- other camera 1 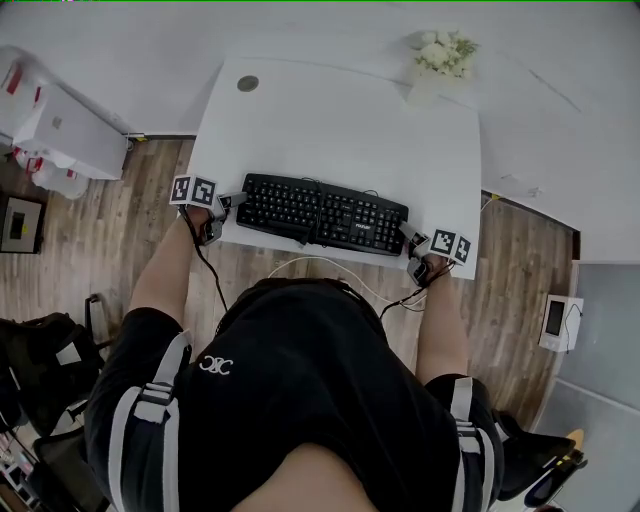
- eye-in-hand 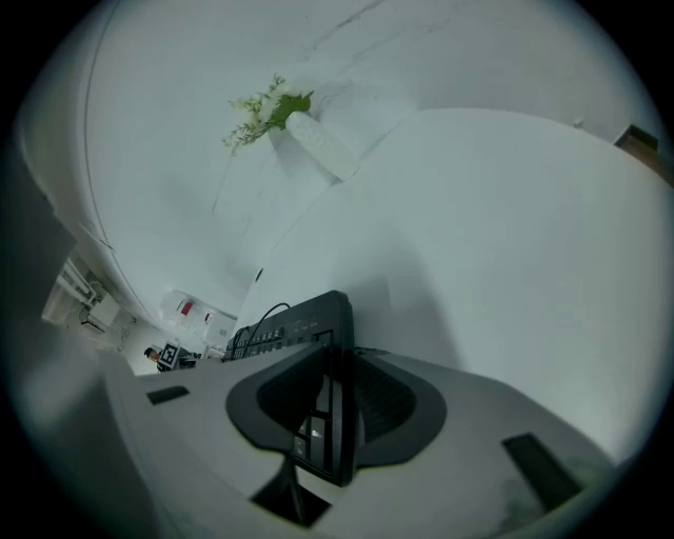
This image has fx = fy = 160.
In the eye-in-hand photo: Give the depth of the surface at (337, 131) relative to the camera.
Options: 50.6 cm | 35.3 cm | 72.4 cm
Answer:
35.3 cm
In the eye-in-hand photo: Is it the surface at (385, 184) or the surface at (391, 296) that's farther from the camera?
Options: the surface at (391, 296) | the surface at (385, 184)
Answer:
the surface at (385, 184)
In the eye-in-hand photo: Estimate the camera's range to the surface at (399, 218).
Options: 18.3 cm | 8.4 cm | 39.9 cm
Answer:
18.3 cm
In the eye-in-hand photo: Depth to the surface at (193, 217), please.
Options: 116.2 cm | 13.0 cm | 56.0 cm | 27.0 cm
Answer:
56.0 cm
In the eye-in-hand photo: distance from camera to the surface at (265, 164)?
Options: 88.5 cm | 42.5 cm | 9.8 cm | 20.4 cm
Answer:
42.5 cm
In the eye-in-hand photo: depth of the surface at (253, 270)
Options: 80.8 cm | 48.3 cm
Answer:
80.8 cm
